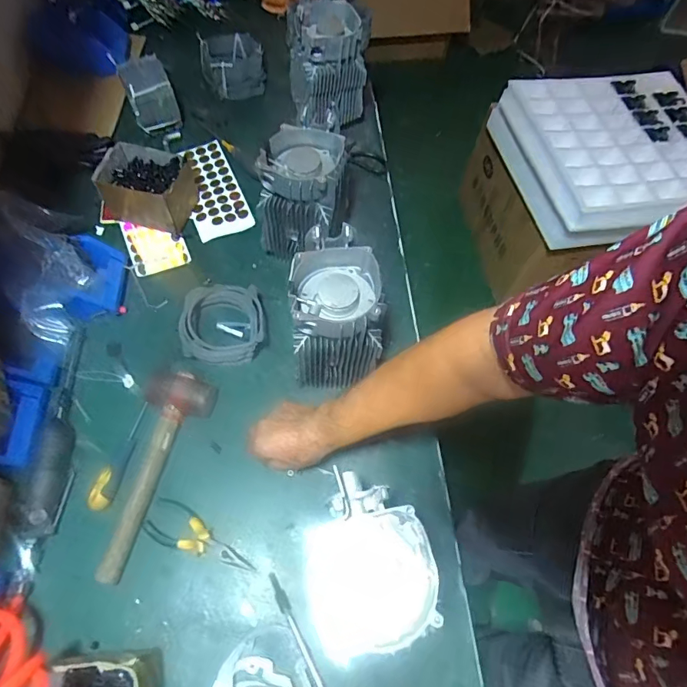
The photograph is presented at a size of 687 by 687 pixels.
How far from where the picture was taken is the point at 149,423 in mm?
634

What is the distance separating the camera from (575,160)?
45.97 inches

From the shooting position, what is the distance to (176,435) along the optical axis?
0.64 m

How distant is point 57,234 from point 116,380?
0.768 ft

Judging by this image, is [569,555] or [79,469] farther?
[79,469]

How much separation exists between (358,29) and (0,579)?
97.6cm

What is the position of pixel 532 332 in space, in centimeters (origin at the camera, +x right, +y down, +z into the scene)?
(13.4, -0.8, 31.4)

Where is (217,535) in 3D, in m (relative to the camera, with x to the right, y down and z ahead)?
(-0.170, 0.259, 0.599)

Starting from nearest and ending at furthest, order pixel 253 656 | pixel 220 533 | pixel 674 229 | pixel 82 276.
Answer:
1. pixel 674 229
2. pixel 253 656
3. pixel 220 533
4. pixel 82 276

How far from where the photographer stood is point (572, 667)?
19.34 inches

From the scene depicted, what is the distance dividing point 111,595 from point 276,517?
22.2 cm

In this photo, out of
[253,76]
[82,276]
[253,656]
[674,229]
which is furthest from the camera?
[253,76]

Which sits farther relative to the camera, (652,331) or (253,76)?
(253,76)

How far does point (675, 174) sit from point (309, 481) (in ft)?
4.03

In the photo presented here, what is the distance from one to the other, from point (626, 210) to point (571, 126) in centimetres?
30.5

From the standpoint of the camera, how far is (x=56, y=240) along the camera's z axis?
0.66m

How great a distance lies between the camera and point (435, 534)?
630 millimetres

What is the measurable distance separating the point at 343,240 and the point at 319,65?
0.45 meters

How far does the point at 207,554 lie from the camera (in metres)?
0.58

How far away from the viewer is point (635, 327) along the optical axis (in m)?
0.25

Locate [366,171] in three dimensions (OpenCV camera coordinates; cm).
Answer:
(4.7, -35.7, 92.2)

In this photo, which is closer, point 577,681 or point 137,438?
point 577,681

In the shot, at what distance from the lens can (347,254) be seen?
0.58 metres
